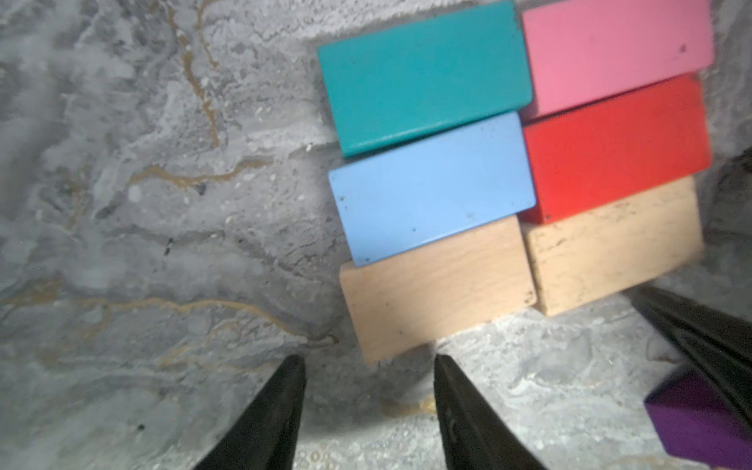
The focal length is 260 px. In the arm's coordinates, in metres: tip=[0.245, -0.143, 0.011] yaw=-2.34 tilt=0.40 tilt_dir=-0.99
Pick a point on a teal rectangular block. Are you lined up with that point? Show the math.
Teal rectangular block: at (416, 79)
Where the gripper would land: (369, 364)
Gap right in the picture ~ 0.012 m
Gap up in the picture ~ 0.091 m
Picture right, in the arm's axes = (cos(yaw), sin(yaw)) = (cos(-2.34), sin(-2.34)) = (-0.696, -0.718)
Picture up, in the arm's axes = (-sin(yaw), cos(yaw)) = (0.718, -0.696)
Move = gap right * picture right + gap up * picture up = 0.012 * (-0.696, -0.718) + 0.091 * (0.718, -0.696) = (0.057, -0.072) m
Target = tip + move = (0.245, -0.143) + (0.057, -0.072) = (0.302, -0.215) m
Distance to move = sqrt(0.057**2 + (-0.072)**2) = 0.092 m
Lined up (within 0.02 m)? 0.092 >= 0.02, so no
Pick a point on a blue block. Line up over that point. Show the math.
Blue block: at (452, 181)
Where the gripper would land: (369, 364)
Gap right in the picture ~ 0.024 m
Gap up in the picture ~ 0.063 m
Picture right, in the arm's axes = (cos(yaw), sin(yaw)) = (cos(-2.34), sin(-2.34)) = (-0.696, -0.718)
Picture up, in the arm's axes = (-sin(yaw), cos(yaw)) = (0.718, -0.696)
Move = gap right * picture right + gap up * picture up = 0.024 * (-0.696, -0.718) + 0.063 * (0.718, -0.696) = (0.029, -0.061) m
Target = tip + move = (0.245, -0.143) + (0.029, -0.061) = (0.274, -0.204) m
Distance to move = sqrt(0.029**2 + (-0.061)**2) = 0.068 m
Lined up to begin with (within 0.02 m)? 0.068 >= 0.02, so no
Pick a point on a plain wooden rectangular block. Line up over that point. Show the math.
Plain wooden rectangular block: at (442, 288)
Where the gripper would land: (369, 364)
Gap right in the picture ~ 0.022 m
Gap up in the picture ~ 0.032 m
Picture right, in the arm's axes = (cos(yaw), sin(yaw)) = (cos(-2.34), sin(-2.34)) = (-0.696, -0.718)
Picture up, in the arm's axes = (-sin(yaw), cos(yaw)) = (0.718, -0.696)
Move = gap right * picture right + gap up * picture up = 0.022 * (-0.696, -0.718) + 0.032 * (0.718, -0.696) = (0.008, -0.038) m
Target = tip + move = (0.245, -0.143) + (0.008, -0.038) = (0.253, -0.181) m
Distance to move = sqrt(0.008**2 + (-0.038)**2) = 0.039 m
Lined up to begin with (within 0.02 m)? 0.039 >= 0.02, so no
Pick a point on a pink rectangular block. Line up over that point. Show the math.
Pink rectangular block: at (604, 47)
Where the gripper would land: (369, 364)
Gap right in the picture ~ 0.070 m
Gap up in the picture ~ 0.101 m
Picture right, in the arm's axes = (cos(yaw), sin(yaw)) = (cos(-2.34), sin(-2.34)) = (-0.696, -0.718)
Picture up, in the arm's axes = (-sin(yaw), cos(yaw)) = (0.718, -0.696)
Move = gap right * picture right + gap up * picture up = 0.070 * (-0.696, -0.718) + 0.101 * (0.718, -0.696) = (0.024, -0.121) m
Target = tip + move = (0.245, -0.143) + (0.024, -0.121) = (0.269, -0.264) m
Distance to move = sqrt(0.024**2 + (-0.121)**2) = 0.123 m
Lined up to begin with (within 0.02 m)? 0.123 >= 0.02, so no
